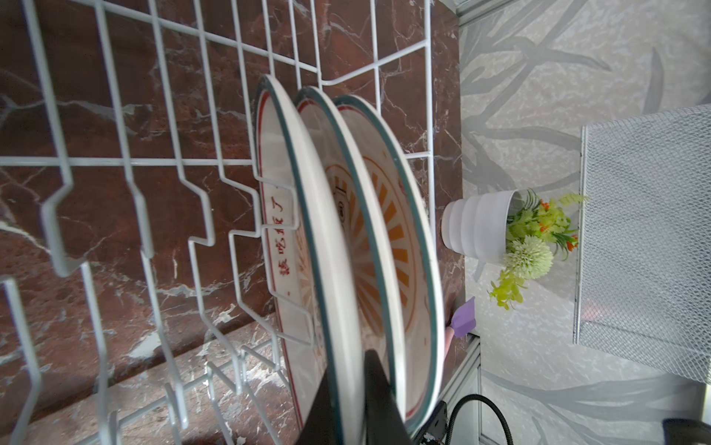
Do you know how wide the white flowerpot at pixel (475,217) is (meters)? It's about 0.11m across.
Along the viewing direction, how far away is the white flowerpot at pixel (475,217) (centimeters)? 43cm, roughly.
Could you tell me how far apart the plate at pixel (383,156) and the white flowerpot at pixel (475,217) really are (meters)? roughly 0.38m
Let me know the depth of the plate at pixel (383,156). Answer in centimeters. Estimated at 11cm.
